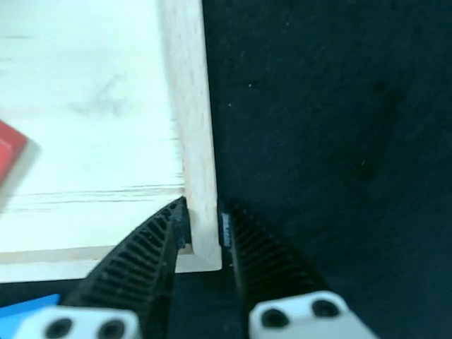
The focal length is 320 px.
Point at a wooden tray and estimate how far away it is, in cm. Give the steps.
Pixel: (104, 87)
Opposite edges: (30, 141), (211, 141)
Size in pixels = 211 - 30 = 181 px
Physical size ≈ 6.5 cm
Distance = focal length * physical size / size in pixels = 320 * 6.5 / 181 = 11.5 cm
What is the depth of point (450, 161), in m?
0.12
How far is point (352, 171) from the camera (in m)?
0.12
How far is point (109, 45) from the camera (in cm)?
10.1
